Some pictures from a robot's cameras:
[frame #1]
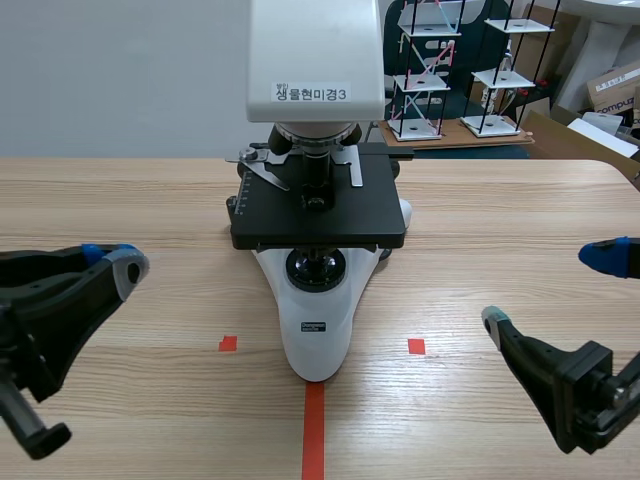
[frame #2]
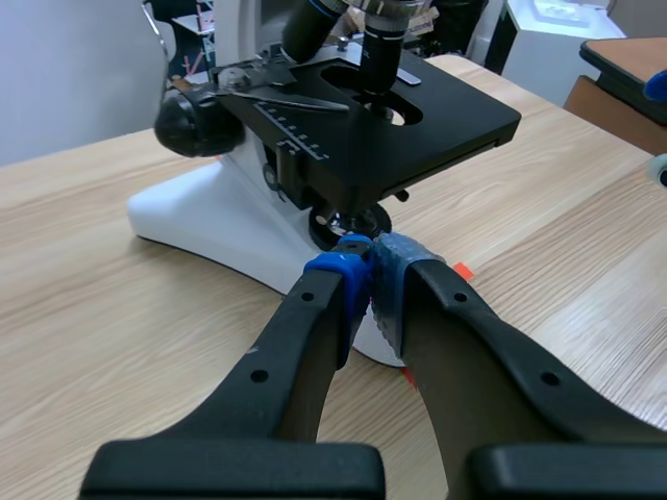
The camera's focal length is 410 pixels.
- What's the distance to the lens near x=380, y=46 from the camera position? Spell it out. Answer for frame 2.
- twenty-one centimetres
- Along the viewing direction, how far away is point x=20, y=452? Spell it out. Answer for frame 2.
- twenty-seven centimetres
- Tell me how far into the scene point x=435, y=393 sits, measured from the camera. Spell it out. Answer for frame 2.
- ten centimetres
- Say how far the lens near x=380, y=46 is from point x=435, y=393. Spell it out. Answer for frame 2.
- eighteen centimetres
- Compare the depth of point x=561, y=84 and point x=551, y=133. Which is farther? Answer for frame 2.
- point x=561, y=84
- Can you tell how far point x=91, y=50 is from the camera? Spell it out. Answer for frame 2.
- one hundred twenty-two centimetres
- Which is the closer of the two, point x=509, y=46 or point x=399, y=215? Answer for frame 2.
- point x=399, y=215
